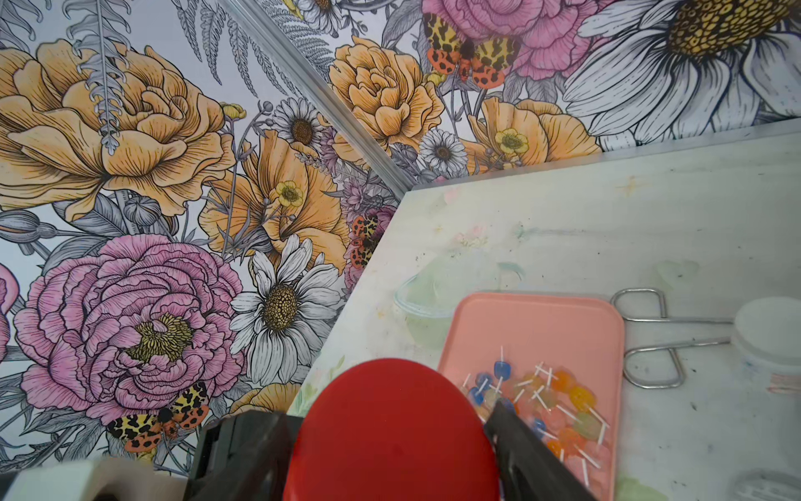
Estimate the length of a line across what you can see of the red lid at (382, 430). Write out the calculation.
Physical size ≈ 5.5 cm
Edges: (300, 430), (482, 430)
Size in pixels = 482 - 300 = 182 px
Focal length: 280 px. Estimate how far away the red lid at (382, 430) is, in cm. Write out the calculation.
Depth = focal length · physical size / size in pixels = 280 · 5.5 / 182 = 8.5 cm
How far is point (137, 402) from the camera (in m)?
0.520
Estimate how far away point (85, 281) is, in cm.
47.1
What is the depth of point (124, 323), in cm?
50.4
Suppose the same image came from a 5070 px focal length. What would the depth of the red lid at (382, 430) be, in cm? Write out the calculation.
Depth = focal length · physical size / size in pixels = 5070 · 5.5 / 182 = 153.2 cm
